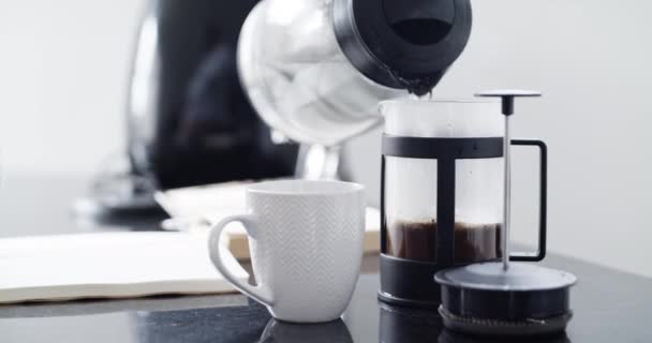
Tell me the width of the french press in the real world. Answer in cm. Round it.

13 cm.

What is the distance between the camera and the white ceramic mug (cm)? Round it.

101 cm.

